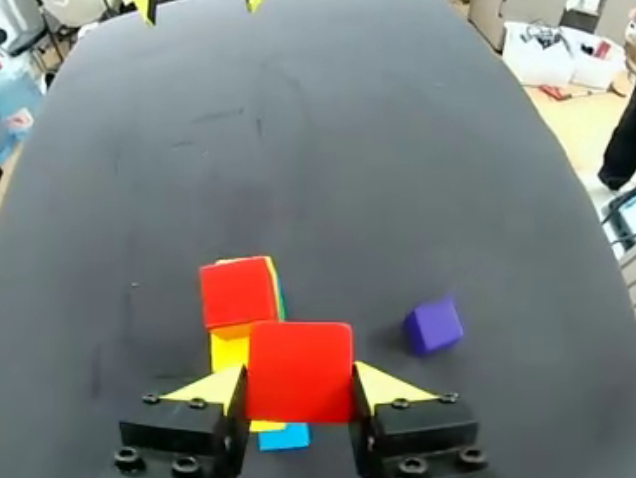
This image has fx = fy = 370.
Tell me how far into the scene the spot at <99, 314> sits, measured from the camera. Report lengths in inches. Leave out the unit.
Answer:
10.6
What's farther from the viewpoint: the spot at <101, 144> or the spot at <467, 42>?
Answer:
spot at <467, 42>
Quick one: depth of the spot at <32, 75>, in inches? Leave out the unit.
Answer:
54.0
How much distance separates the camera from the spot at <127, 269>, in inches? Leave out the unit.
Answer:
11.4
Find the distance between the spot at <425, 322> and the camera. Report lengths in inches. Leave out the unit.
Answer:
9.3
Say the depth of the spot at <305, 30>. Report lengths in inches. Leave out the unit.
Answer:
18.0
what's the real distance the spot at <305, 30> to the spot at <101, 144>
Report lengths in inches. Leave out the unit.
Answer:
12.5
